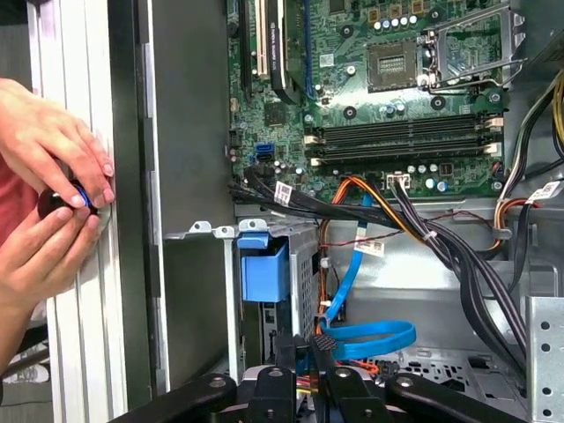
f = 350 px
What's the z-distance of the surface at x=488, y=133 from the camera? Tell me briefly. Approximately 27.9 cm.
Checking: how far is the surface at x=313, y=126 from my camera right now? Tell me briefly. Around 33.1 cm.
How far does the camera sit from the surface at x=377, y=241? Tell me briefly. About 28.0 cm.
